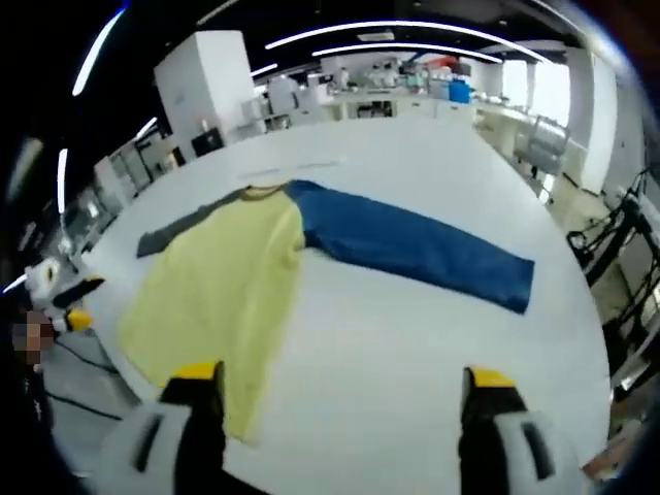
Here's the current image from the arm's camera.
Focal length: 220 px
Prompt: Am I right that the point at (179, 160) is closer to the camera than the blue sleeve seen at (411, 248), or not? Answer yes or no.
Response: No

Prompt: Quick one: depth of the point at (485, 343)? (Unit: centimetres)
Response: Around 16.0 centimetres

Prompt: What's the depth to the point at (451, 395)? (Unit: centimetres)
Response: Around 13.9 centimetres

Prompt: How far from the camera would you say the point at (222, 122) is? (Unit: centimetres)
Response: Around 201.0 centimetres

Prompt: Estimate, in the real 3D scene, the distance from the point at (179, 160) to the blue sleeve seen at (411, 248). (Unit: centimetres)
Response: Around 382.0 centimetres

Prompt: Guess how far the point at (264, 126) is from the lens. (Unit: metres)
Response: Around 2.631 metres

